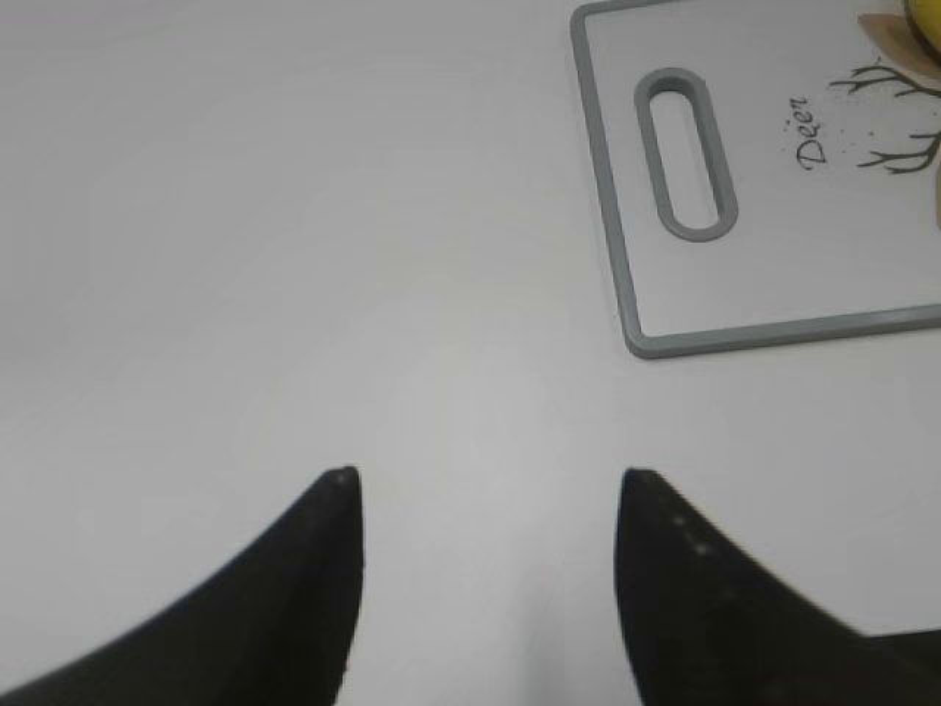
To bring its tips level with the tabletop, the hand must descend 0.219 m.
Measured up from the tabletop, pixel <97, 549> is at 0.000 m.
